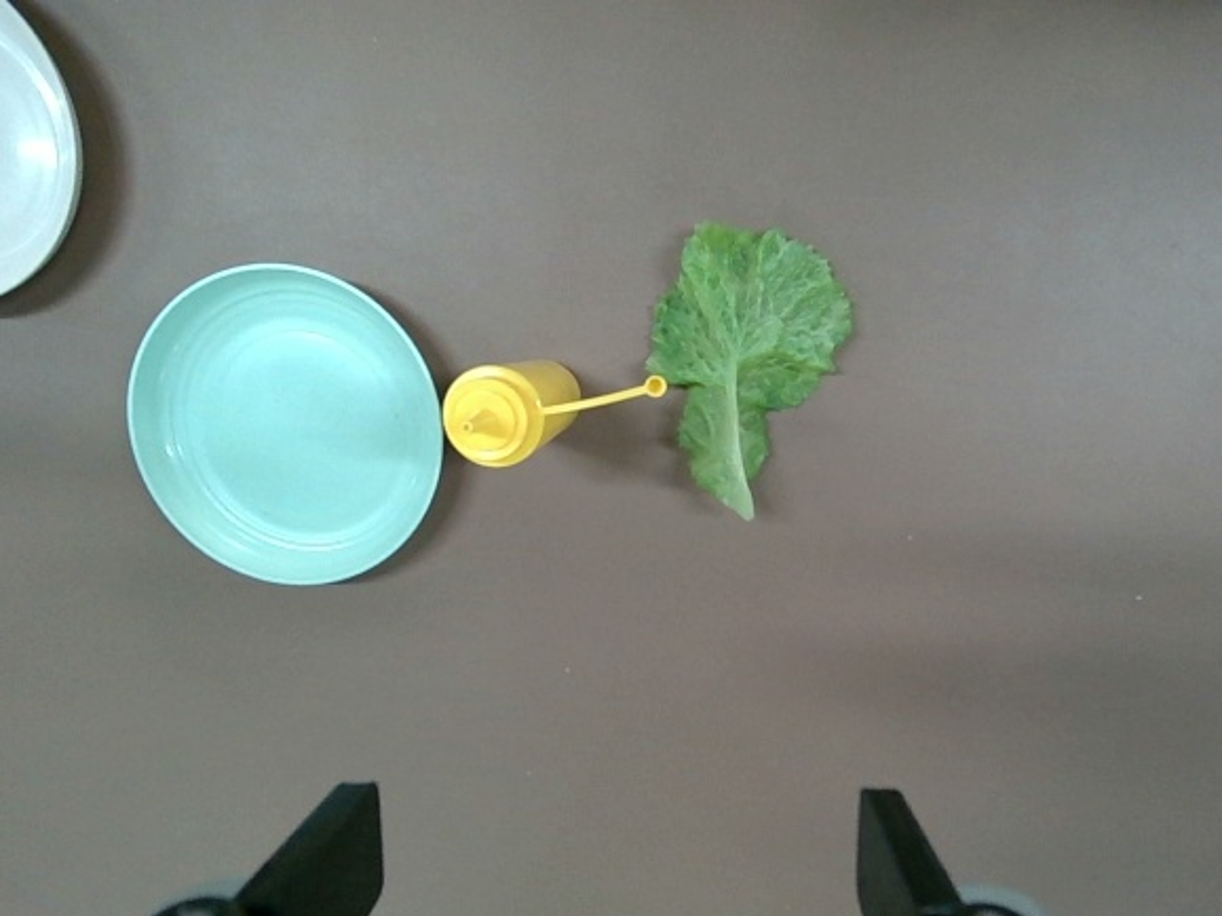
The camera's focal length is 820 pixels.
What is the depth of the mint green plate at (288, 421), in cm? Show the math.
True span ≈ 19.9 cm
Edges: (284, 264), (284, 583)
Span in the image = 583 − 264 = 319 px
Depth = focal length × true span ÷ span in the image = 820 × 19.9 ÷ 319 = 51.2 cm
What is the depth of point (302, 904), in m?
0.119
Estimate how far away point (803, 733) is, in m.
0.558
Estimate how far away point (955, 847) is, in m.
0.572
